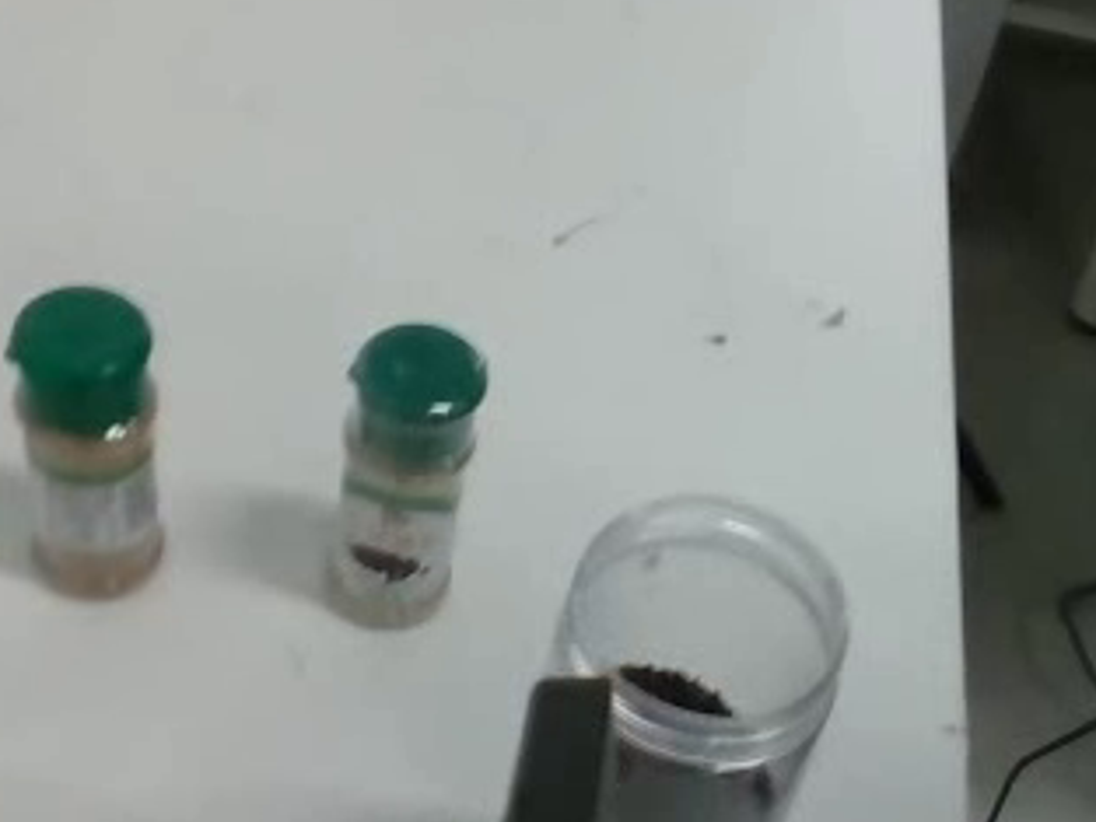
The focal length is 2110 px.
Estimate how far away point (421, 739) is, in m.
0.632
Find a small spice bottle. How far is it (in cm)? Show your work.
Location: (82, 344)
Edge pixels: (27, 445), (153, 438)
Span in the image = sqrt((153 - 27)^2 + (445 - 438)^2) = 126 px
True span ≈ 3.3 cm
Depth = focal length * true span / span in the image = 2110 * 3.3 / 126 = 55.3 cm
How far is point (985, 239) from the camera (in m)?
1.623
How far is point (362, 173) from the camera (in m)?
0.778
